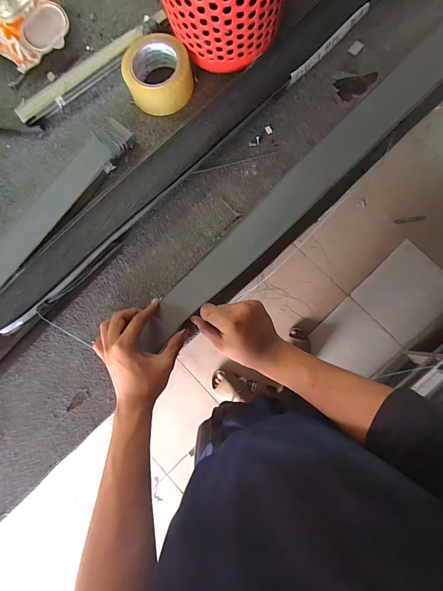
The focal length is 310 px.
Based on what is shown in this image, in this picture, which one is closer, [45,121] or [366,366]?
[45,121]

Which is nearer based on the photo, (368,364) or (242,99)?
(242,99)

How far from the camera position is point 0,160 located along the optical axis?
1.829 ft

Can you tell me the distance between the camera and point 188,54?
504 millimetres

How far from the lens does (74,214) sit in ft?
1.68

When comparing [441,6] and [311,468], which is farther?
[441,6]

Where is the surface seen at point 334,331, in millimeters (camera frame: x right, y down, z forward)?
(546, 173, 1481)

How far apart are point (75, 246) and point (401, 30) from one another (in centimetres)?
64.9

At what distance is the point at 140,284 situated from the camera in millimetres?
517

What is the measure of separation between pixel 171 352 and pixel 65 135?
17.27 inches

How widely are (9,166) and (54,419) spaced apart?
1.485 feet

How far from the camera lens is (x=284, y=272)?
147.8 centimetres

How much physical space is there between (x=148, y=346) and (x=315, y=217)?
0.34m

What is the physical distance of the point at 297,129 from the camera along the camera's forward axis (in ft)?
1.73

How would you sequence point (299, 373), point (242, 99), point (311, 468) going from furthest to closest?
point (242, 99) → point (299, 373) → point (311, 468)

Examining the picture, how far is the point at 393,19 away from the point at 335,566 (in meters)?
0.74

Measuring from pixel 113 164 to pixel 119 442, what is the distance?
436 millimetres

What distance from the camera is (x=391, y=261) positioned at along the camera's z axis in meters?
1.48

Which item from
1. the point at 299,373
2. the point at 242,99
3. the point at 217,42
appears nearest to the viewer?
the point at 299,373

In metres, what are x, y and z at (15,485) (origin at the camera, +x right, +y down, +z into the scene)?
(-0.327, 0.302, 0.488)

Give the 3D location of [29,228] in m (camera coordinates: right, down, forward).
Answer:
(-0.330, -0.115, 0.529)

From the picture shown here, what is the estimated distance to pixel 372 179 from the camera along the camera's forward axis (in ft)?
5.10

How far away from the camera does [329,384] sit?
402mm
